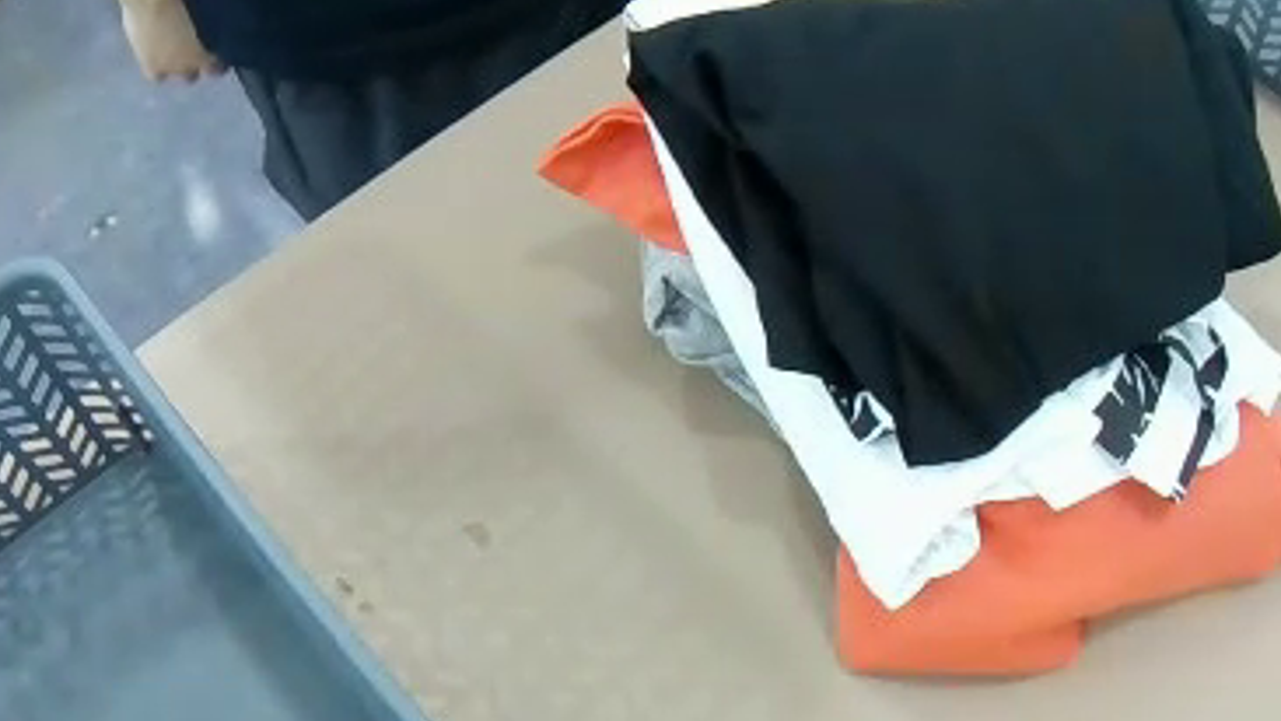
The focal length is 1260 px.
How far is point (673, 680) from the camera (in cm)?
47.5
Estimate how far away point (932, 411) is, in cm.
38.4
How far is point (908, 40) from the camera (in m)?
0.37
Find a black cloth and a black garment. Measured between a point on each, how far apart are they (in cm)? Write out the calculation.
Black cloth: at (974, 187), depth ≈ 36.4 cm
Black garment: at (337, 134), depth ≈ 87.8 cm
Gap in the image plane ≈ 32.3 cm
Depth gap = 87.8 - 36.4 = 51.4 cm
Total distance = sqrt(gap in the image plane^2 + depth gap^2) = sqrt(32.3^2 + 51.4^2) = 60.7 cm
